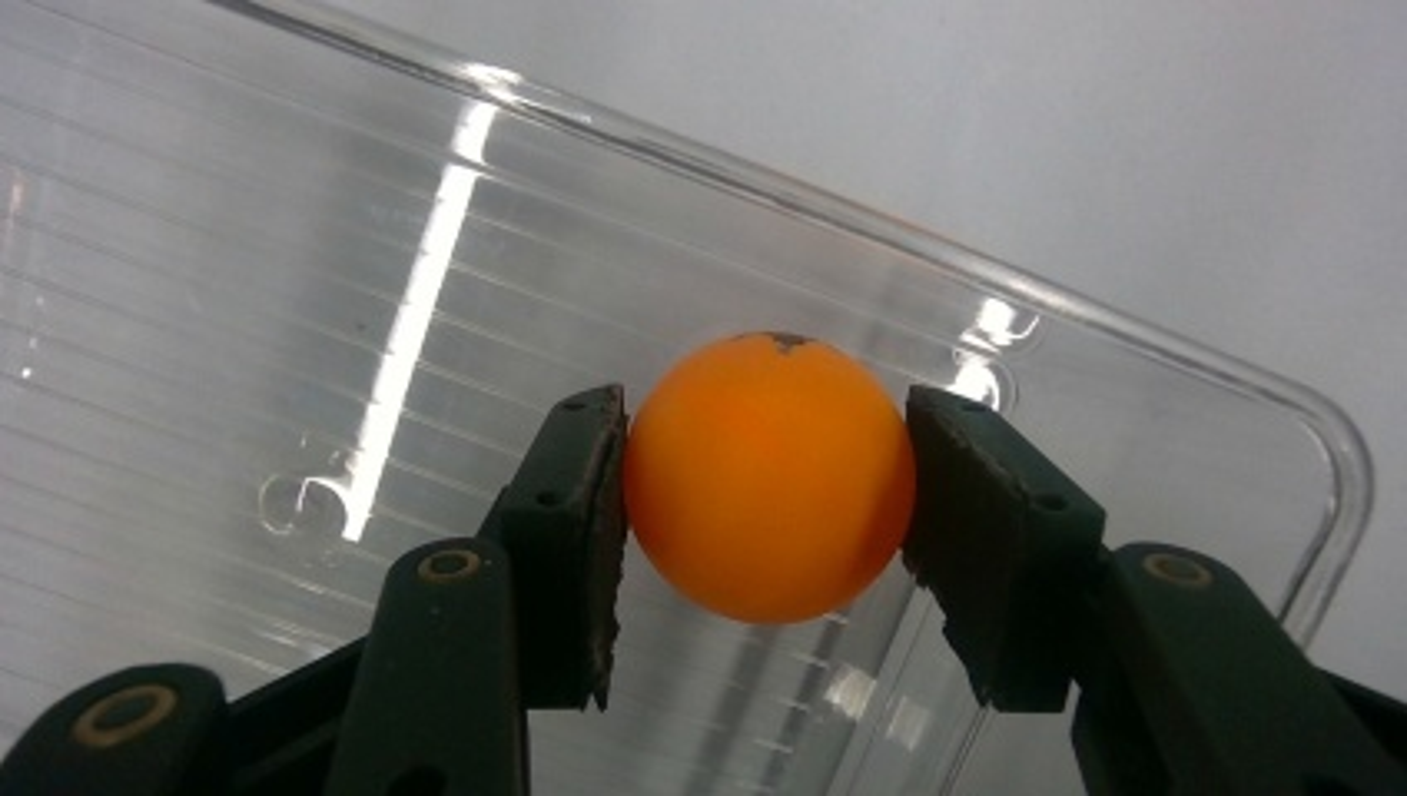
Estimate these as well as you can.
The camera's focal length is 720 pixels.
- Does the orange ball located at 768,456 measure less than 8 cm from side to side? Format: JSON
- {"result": true}
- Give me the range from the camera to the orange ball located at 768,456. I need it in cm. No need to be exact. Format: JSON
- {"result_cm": 8}
